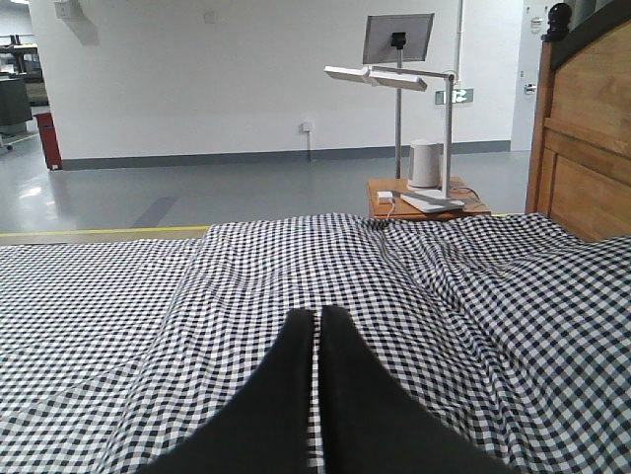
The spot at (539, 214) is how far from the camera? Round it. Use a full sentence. Judging by eye, the spot at (539, 214) is 143 cm from the camera.
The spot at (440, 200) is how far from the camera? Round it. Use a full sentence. Judging by eye, the spot at (440, 200) is 173 cm from the camera.
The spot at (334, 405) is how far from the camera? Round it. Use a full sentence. Judging by eye, the spot at (334, 405) is 8 cm from the camera.
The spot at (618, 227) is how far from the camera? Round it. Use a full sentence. Judging by eye, the spot at (618, 227) is 107 cm from the camera.
